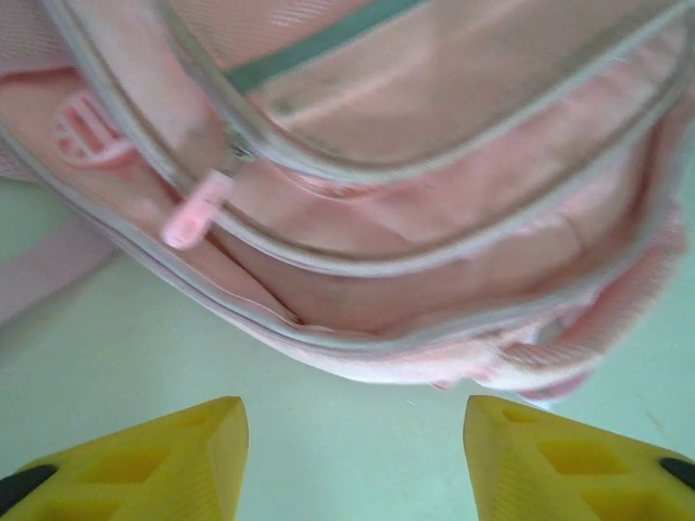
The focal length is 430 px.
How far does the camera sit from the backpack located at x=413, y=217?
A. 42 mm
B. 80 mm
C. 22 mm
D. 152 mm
D
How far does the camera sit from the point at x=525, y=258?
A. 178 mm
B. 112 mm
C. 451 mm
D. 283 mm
A
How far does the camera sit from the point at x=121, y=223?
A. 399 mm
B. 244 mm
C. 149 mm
C
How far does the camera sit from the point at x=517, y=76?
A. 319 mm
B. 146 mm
B
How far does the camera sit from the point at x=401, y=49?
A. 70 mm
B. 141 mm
B
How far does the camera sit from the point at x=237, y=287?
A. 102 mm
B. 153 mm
B
